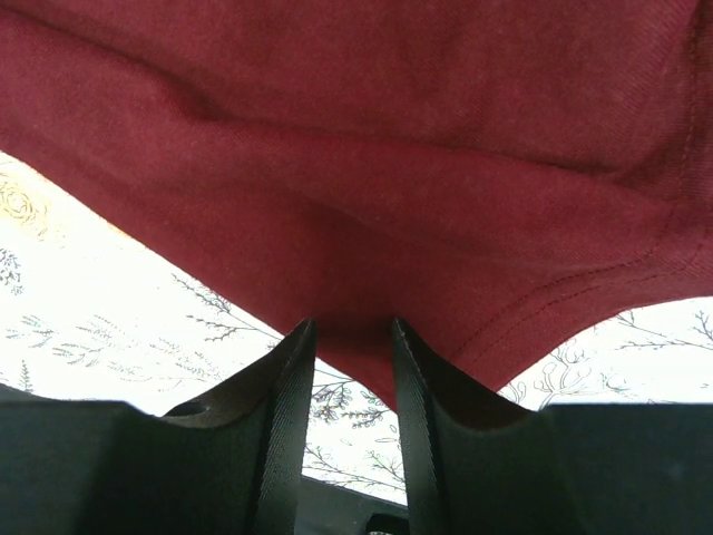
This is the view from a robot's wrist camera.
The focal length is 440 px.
> In this picture, how far from the camera is the spot at pixel (164, 195)? Answer in a sentence.
It's about 13.9 cm away.
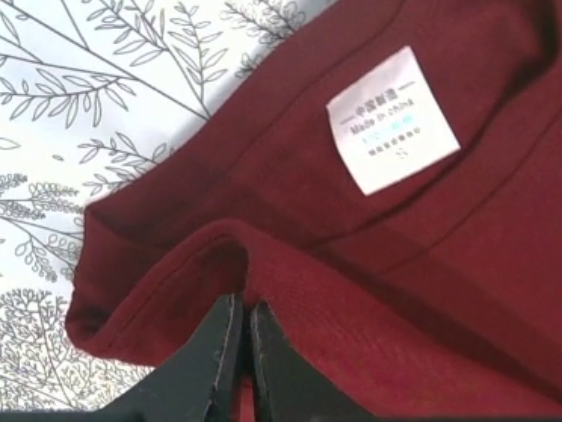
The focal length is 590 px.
> In this picture, how far from the camera is the spot at pixel (132, 32)? Answer in a sentence.
It's about 16.5 cm away.
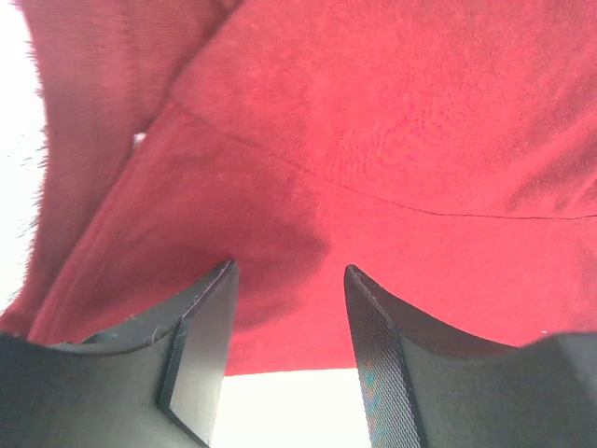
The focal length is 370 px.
> In this picture, how far from the camera is the spot at pixel (48, 84)? Answer in a sentence.
It's about 10.1 cm away.
